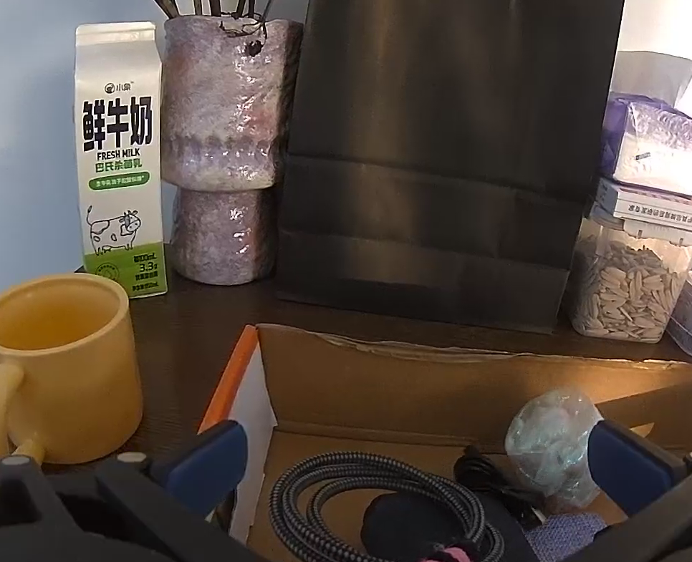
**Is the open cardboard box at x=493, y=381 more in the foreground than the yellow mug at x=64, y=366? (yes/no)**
no

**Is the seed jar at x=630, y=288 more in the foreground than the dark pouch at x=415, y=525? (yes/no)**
no

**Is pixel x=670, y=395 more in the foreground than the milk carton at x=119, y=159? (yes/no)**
yes

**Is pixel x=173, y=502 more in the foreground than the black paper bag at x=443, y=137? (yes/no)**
yes

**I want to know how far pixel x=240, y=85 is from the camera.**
41.0 cm

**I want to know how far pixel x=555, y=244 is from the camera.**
42.9 cm

